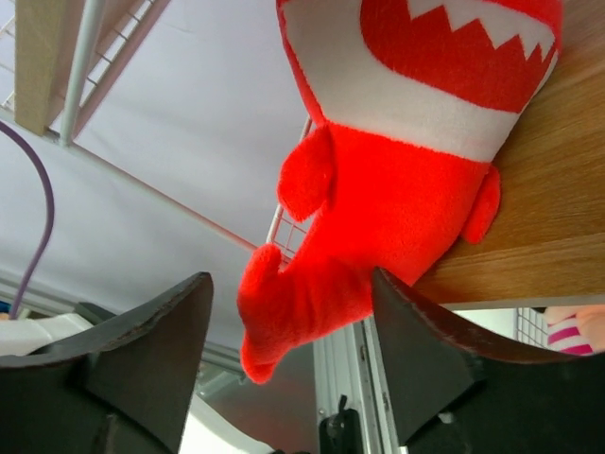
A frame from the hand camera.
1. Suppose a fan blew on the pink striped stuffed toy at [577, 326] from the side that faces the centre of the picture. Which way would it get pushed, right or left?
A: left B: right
B
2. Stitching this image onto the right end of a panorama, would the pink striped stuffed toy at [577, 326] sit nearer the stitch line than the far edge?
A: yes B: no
B
